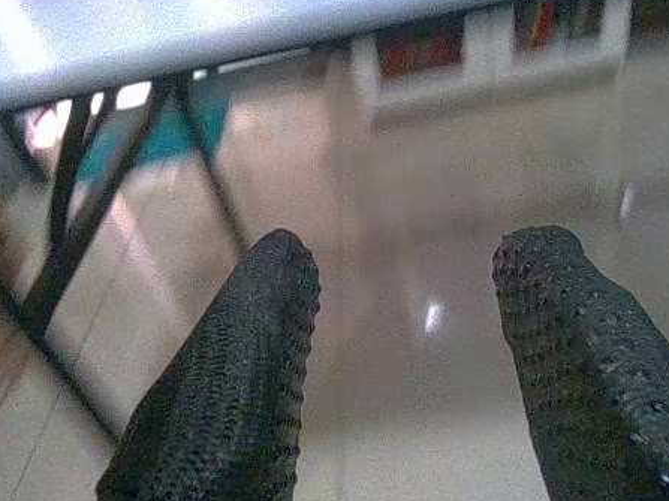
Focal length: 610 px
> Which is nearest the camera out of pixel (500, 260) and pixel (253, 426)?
pixel (253, 426)
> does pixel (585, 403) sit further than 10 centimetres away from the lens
no
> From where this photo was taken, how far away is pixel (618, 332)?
6.6 centimetres
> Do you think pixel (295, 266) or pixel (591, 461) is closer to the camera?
pixel (591, 461)
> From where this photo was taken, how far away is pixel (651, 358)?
6.3 centimetres
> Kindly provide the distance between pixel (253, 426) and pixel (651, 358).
4.2 centimetres
